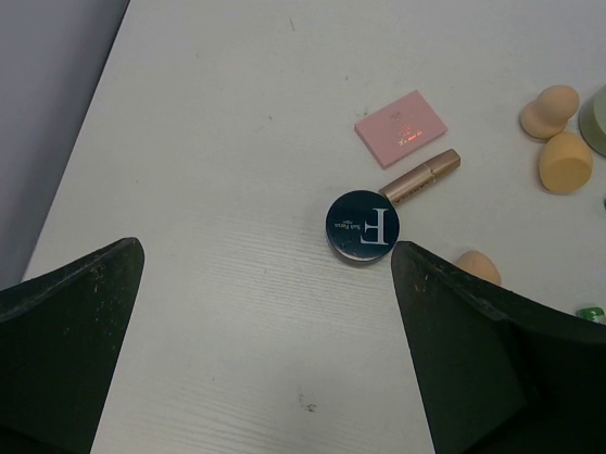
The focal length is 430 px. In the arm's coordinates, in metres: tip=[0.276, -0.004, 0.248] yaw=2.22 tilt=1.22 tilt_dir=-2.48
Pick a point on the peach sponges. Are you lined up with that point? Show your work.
Peach sponges: at (548, 112)
Going straight down, the gripper lands at: (290, 309)
Gap right in the picture ≈ 0.231 m
Gap up in the picture ≈ 0.164 m
Picture right, in the arm's axes = (cos(yaw), sin(yaw)) = (cos(2.22), sin(2.22)) = (-0.605, 0.797)
Picture up, in the arm's axes = (-sin(yaw), cos(yaw)) = (-0.797, -0.605)
Move = gap right * picture right + gap up * picture up = 0.231 * (-0.605, 0.797) + 0.164 * (-0.797, -0.605) = (-0.270, 0.085) m
Target = tip + move = (0.276, -0.004) + (-0.270, 0.085) = (0.006, 0.081) m
Distance to move = sqrt((-0.270)^2 + 0.085^2) = 0.283 m
Lined up (within 0.02 m)? 0.283 >= 0.02, so no
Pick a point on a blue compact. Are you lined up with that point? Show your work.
Blue compact: at (363, 226)
Going straight down, the gripper lands at: (290, 309)
Gap right in the picture ≈ 0.064 m
Gap up in the picture ≈ 0.067 m
Picture right, in the arm's axes = (cos(yaw), sin(yaw)) = (cos(2.22), sin(2.22)) = (-0.605, 0.797)
Picture up, in the arm's axes = (-sin(yaw), cos(yaw)) = (-0.797, -0.605)
Move = gap right * picture right + gap up * picture up = 0.064 * (-0.605, 0.797) + 0.067 * (-0.797, -0.605) = (-0.092, 0.010) m
Target = tip + move = (0.276, -0.004) + (-0.092, 0.010) = (0.184, 0.006) m
Distance to move = sqrt((-0.092)^2 + 0.010^2) = 0.093 m
Lined up (within 0.02 m)? 0.093 >= 0.02, so no
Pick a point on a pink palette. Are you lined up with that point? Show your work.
Pink palette: at (402, 128)
Going straight down, the gripper lands at: (290, 309)
Gap right in the picture ≈ 0.109 m
Gap up in the picture ≈ 0.167 m
Picture right, in the arm's axes = (cos(yaw), sin(yaw)) = (cos(2.22), sin(2.22)) = (-0.605, 0.797)
Picture up, in the arm's axes = (-sin(yaw), cos(yaw)) = (-0.797, -0.605)
Move = gap right * picture right + gap up * picture up = 0.109 * (-0.605, 0.797) + 0.167 * (-0.797, -0.605) = (-0.199, -0.014) m
Target = tip + move = (0.276, -0.004) + (-0.199, -0.014) = (0.077, -0.018) m
Distance to move = sqrt((-0.199)^2 + (-0.014)^2) = 0.199 m
Lined up (within 0.02 m)? 0.199 >= 0.02, so no
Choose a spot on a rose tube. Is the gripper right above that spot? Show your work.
Rose tube: at (420, 175)
Going straight down, the gripper lands at: (290, 309)
Gap right in the picture ≈ 0.118 m
Gap up in the picture ≈ 0.115 m
Picture right, in the arm's axes = (cos(yaw), sin(yaw)) = (cos(2.22), sin(2.22)) = (-0.605, 0.797)
Picture up, in the arm's axes = (-sin(yaw), cos(yaw)) = (-0.797, -0.605)
Move = gap right * picture right + gap up * picture up = 0.118 * (-0.605, 0.797) + 0.115 * (-0.797, -0.605) = (-0.163, 0.024) m
Target = tip + move = (0.276, -0.004) + (-0.163, 0.024) = (0.113, 0.020) m
Distance to move = sqrt((-0.163)^2 + 0.024^2) = 0.165 m
Lined up (within 0.02 m)? 0.165 >= 0.02, so no
